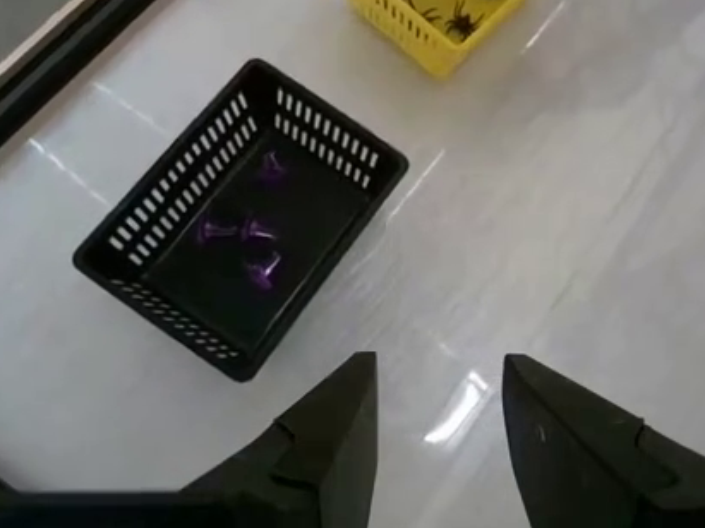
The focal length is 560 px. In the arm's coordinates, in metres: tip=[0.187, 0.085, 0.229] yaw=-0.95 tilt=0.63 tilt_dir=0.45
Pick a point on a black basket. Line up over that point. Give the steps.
Black basket: at (165, 225)
Where the gripper would land: (363, 419)
Error right in the picture: about -0.121 m
Error up in the picture: about 0.110 m
Picture right, in the arm's axes = (cos(yaw), sin(yaw)) = (cos(-0.95), sin(-0.95)) = (0.582, -0.813)
Picture up, in the arm's axes = (-sin(yaw), cos(yaw)) = (0.813, 0.582)
Move = error right * picture right + error up * picture up = -0.121 * (0.582, -0.813) + 0.110 * (0.813, 0.582) = (0.019, 0.162) m
New position = tip + move = (0.187, 0.085) + (0.019, 0.162) = (0.206, 0.247) m
Distance to move = sqrt(0.019^2 + 0.162^2) = 0.163 m
Lined up already (within 0.02 m)? 0.163 >= 0.02, so no
